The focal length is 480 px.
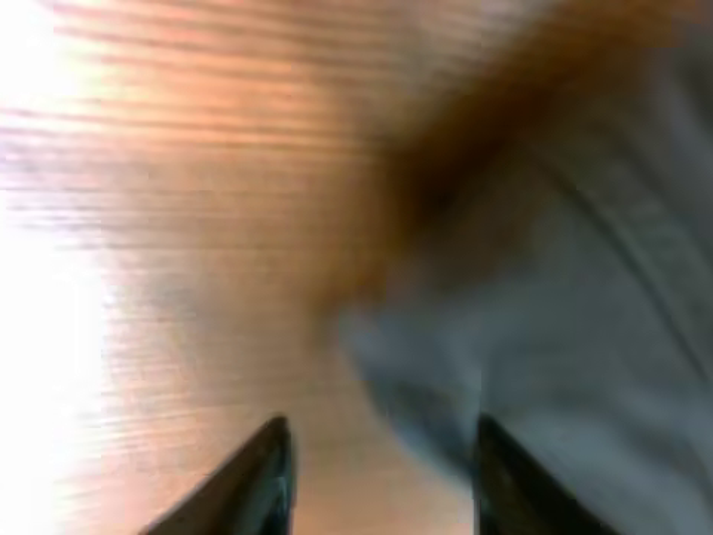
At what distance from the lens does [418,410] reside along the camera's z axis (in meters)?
0.128

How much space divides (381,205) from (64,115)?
55mm

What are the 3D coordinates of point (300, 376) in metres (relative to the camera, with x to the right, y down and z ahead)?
(-0.013, 0.025, 0.113)

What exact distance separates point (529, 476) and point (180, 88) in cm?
8.0

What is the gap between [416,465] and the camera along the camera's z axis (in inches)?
5.47

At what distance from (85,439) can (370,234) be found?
76 millimetres

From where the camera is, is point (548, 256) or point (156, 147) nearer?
point (156, 147)

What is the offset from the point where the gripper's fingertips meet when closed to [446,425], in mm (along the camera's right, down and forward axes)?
(20, 10, 38)

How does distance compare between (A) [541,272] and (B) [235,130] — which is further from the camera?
(A) [541,272]

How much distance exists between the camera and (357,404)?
122mm

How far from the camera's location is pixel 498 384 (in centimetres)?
12.9

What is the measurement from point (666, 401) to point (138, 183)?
0.529 ft

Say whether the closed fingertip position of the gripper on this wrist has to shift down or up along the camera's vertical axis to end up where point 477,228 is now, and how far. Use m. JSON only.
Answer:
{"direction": "up", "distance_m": 0.043}

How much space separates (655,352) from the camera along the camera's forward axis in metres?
0.137

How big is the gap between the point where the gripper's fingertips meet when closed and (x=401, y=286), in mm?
33

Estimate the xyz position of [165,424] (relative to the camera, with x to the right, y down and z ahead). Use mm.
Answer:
(-43, 35, 111)

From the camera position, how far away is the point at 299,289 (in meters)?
0.102

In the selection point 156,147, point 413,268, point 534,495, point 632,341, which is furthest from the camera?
point 632,341

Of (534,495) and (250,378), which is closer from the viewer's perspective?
(534,495)

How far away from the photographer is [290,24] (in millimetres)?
79

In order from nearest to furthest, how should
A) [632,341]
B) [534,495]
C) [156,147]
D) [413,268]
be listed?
1. [534,495]
2. [156,147]
3. [413,268]
4. [632,341]

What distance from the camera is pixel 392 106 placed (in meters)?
0.089

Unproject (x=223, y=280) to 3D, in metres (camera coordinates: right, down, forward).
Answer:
(-0.026, 0.003, 0.097)

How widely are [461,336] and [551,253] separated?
30mm

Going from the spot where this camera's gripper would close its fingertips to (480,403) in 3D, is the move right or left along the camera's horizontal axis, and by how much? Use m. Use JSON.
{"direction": "right", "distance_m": 0.029}

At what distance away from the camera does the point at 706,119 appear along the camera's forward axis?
10.5 centimetres

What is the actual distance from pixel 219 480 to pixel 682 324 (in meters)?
0.133
